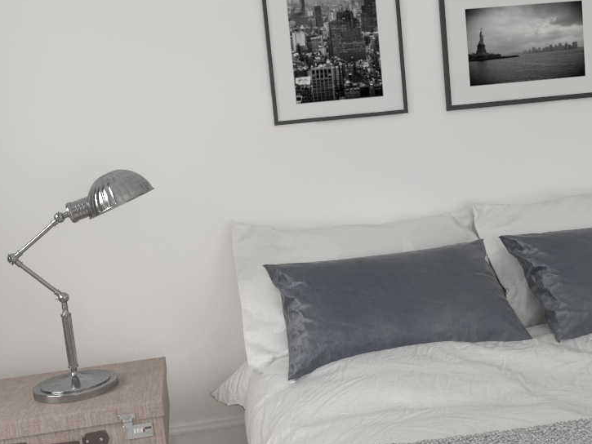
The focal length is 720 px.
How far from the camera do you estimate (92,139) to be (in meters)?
2.77

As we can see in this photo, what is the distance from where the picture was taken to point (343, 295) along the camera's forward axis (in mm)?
2362

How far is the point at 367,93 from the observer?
292cm

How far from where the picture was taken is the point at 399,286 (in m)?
2.39

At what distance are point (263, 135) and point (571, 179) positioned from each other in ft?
4.35

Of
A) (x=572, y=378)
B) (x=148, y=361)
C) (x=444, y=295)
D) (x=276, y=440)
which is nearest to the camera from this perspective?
(x=276, y=440)

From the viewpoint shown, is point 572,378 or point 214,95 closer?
point 572,378

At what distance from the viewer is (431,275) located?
2437 mm

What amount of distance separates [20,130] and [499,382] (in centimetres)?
192

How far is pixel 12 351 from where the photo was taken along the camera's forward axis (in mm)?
2775

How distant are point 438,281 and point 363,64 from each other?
98cm

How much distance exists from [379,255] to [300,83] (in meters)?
0.78

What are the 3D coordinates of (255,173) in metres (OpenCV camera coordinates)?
(-0.16, -0.19, 2.88)

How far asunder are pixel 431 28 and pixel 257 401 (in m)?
1.65

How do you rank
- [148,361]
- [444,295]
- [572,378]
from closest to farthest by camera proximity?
[572,378]
[444,295]
[148,361]

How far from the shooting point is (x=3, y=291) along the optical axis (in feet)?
9.03

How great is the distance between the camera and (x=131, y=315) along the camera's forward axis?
2.84m

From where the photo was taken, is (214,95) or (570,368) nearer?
(570,368)

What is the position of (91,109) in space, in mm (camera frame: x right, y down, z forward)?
(-774, -425, 2757)

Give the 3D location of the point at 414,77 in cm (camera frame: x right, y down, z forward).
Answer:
(48, -58, 295)

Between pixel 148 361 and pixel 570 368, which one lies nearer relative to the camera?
pixel 570 368

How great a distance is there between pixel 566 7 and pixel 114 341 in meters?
2.28

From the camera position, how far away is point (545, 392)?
6.60ft
